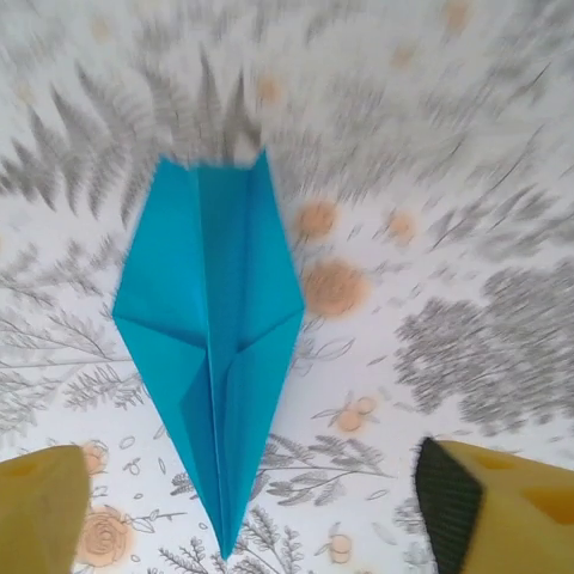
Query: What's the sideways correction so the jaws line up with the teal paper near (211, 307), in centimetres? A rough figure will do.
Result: left: 2
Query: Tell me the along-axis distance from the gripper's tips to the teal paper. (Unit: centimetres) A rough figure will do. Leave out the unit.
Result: 13
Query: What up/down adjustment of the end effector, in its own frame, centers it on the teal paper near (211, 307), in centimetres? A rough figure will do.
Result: down: 3
